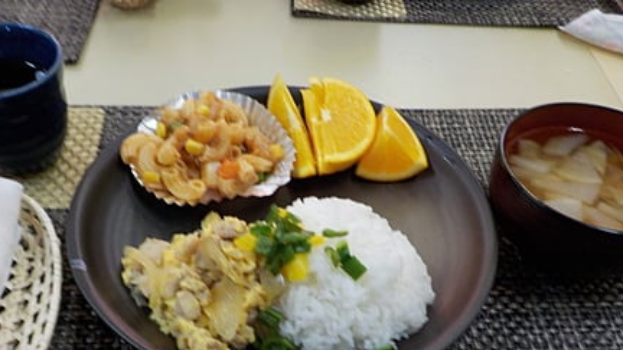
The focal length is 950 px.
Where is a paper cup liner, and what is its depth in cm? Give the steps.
Position in the image: (255, 120)
Edge pixels: (131, 164), (294, 149)
Span in pixels = sqrt((294 - 131)^2 + (164 - 149)^2) = 164 px
True span ≈ 9.8 cm
Distance from the camera = focal length * true span / span in pixels = 950 * 9.8 / 164 = 56.8 cm
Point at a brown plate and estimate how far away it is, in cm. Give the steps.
Position in the image: (407, 208)
Edge pixels: (69, 254), (496, 257)
Span in pixels = sqrt((496 - 69)^2 + (257 - 254)^2) = 427 px
True span ≈ 22.9 cm
Distance from the camera = focal length * true span / span in pixels = 950 * 22.9 / 427 = 50.9 cm
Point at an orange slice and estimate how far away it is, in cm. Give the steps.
Position in the image: (292, 126)
Edge pixels: (274, 78), (309, 176)
Span in pixels = sqrt((309 - 274)^2 + (176 - 78)^2) = 104 px
True span ≈ 6.2 cm
Distance from the camera = focal length * true span / span in pixels = 950 * 6.2 / 104 = 56.6 cm
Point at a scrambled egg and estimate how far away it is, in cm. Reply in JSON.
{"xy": [201, 291], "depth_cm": 46.1}
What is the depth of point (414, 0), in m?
0.763
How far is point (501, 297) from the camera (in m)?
0.518
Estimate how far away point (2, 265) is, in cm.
47.5
